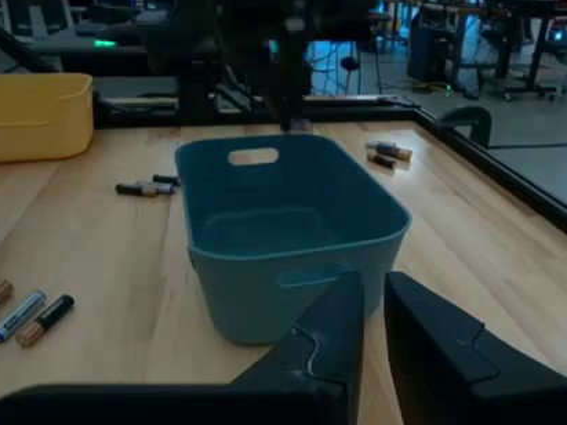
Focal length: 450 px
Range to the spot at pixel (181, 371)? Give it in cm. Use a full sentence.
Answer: Looking through the camera, the spot at pixel (181, 371) is about 28.1 cm away.
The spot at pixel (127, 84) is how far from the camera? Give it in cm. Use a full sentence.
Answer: The distance from the camera to the spot at pixel (127, 84) is 99.2 cm.
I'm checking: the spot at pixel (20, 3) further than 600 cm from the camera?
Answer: no
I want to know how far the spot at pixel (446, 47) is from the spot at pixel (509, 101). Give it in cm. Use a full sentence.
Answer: The spot at pixel (509, 101) lies at a distance from the spot at pixel (446, 47) of about 85.7 cm.
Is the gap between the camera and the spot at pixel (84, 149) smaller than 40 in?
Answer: yes
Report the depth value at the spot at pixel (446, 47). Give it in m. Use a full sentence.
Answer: The spot at pixel (446, 47) appears at a camera distance of 4.488 m.
